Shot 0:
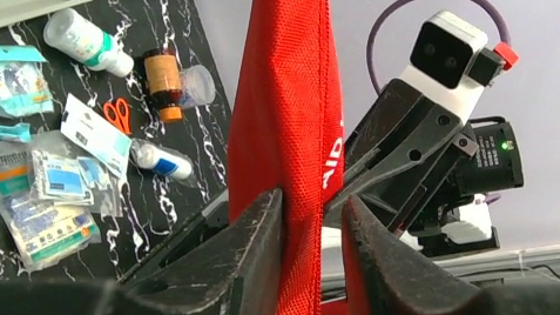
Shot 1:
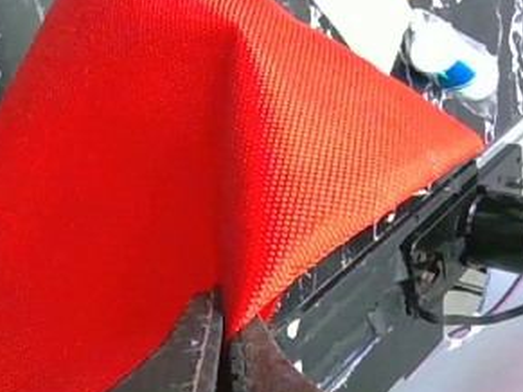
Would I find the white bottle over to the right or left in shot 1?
Right
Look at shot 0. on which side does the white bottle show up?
Left
